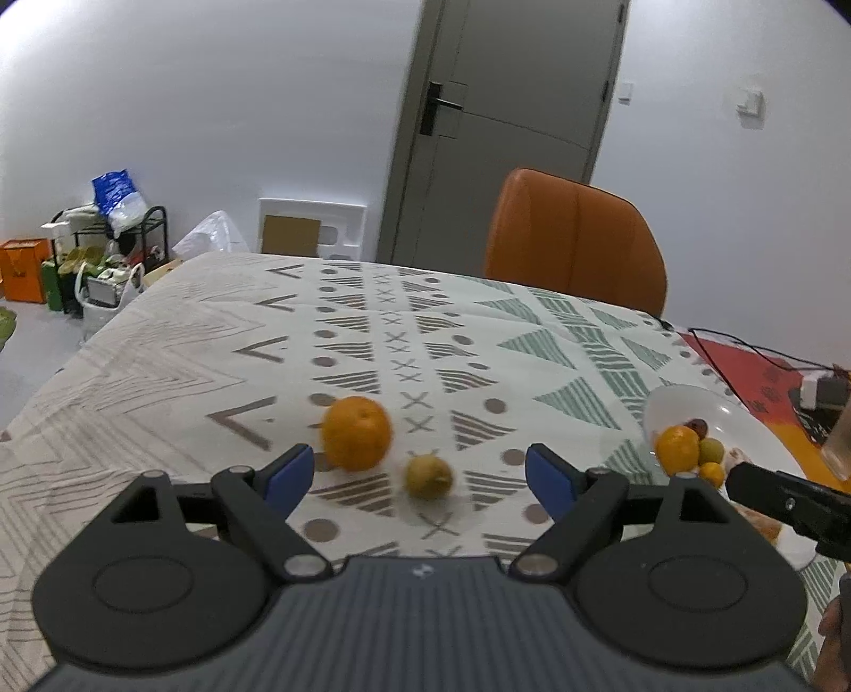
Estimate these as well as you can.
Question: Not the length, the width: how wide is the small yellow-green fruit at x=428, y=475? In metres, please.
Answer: Probably around 0.026 m.

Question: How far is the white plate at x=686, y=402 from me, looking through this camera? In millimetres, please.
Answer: Roughly 292 mm.

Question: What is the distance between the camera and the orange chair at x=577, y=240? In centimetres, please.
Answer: The depth is 77.3 cm.

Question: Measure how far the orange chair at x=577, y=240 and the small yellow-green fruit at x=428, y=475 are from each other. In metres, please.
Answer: It's about 0.729 m.

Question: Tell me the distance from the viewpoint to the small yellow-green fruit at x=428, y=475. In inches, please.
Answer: Roughly 7.9 in from the viewpoint.

